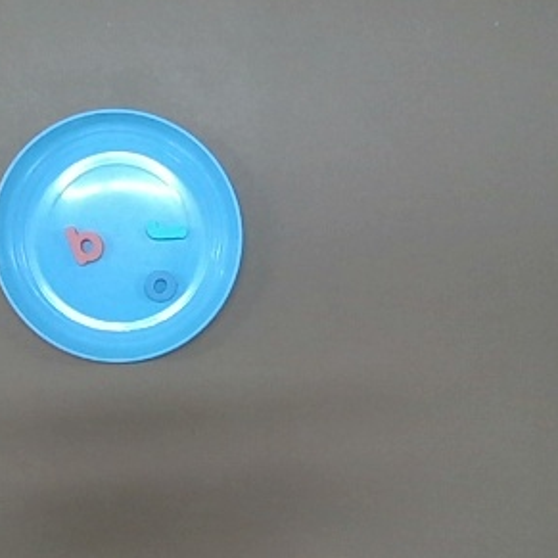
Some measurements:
* **the round medium-blue plate physical width:** 0.199 meters.
